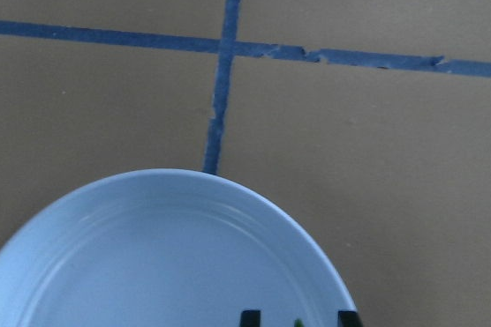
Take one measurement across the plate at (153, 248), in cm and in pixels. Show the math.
True size ≈ 16.0 cm
Opposite edges: (3, 248), (319, 248)
Size in the image = 319 − 3 = 316 px
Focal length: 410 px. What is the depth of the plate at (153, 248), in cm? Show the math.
Depth = focal length × true size ÷ size in the image = 410 × 16.0 ÷ 316 = 20.8 cm
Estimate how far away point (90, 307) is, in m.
0.221
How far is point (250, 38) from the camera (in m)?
0.261
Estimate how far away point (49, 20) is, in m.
0.270
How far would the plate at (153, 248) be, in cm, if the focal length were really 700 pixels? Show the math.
Depth = focal length × true size ÷ size in the image = 700 × 16.0 ÷ 316 = 35.4 cm
